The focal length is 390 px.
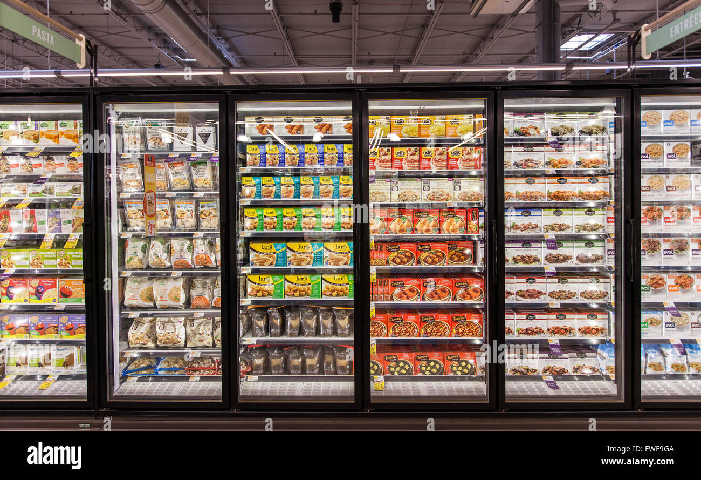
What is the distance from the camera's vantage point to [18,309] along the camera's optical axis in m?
3.40

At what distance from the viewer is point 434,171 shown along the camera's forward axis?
3.30 m

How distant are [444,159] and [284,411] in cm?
237

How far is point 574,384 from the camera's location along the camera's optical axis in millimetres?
3189

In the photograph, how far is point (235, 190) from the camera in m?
2.91

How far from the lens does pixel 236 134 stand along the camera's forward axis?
2941 millimetres

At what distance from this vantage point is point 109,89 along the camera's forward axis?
289 cm

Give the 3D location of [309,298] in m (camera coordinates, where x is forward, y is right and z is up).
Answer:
(3.28, -0.34, -0.49)

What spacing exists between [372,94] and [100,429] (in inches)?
126

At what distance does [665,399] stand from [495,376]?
1.28 meters

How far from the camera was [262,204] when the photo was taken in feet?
11.4

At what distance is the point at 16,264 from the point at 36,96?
1383 mm

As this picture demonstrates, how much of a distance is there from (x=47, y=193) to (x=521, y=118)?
3.99 metres

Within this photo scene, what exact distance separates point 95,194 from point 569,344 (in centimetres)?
403

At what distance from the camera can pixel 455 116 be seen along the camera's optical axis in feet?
10.8

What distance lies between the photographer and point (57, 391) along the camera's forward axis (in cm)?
312

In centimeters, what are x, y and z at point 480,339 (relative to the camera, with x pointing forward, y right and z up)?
(327, 108, -83)

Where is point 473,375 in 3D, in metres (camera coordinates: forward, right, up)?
(3.29, 1.03, -1.13)
